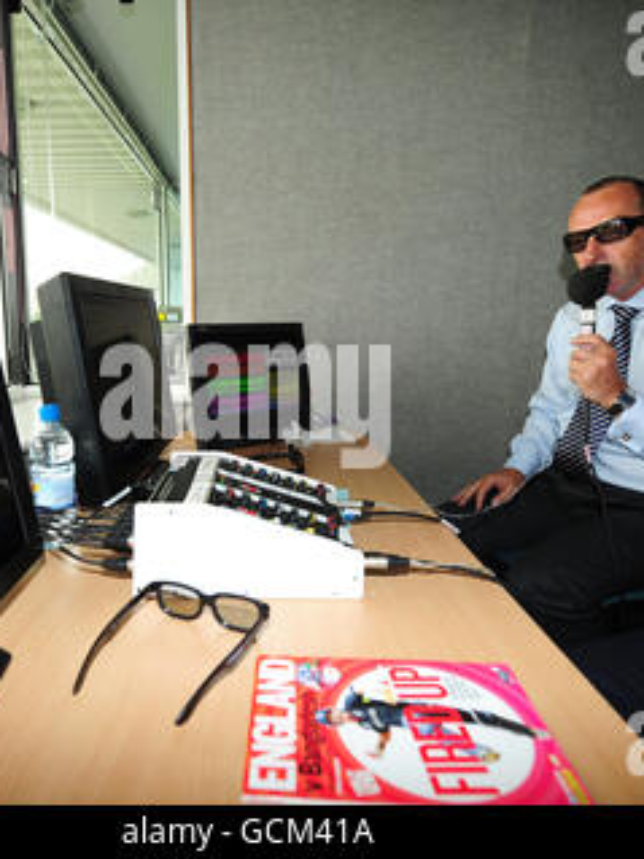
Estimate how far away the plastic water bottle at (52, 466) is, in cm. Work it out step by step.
Endpoints: (48, 402), (56, 546)
Real span ≈ 28.6 cm
Span in the image = √((56 - 48)² + (546 - 402)²) = 144 px
Focal length ≈ 540 px
Depth = focal length · real span / span in the image = 540 · 28.6 / 144 = 107.2 cm
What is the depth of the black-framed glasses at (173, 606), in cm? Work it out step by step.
Endpoints: (71, 692), (269, 606)
Real span ≈ 28.4 cm
Span in the image = √((269 - 71)² + (692 - 606)²) = 216 px
Depth = focal length · real span / span in the image = 540 · 28.4 / 216 = 71.0 cm
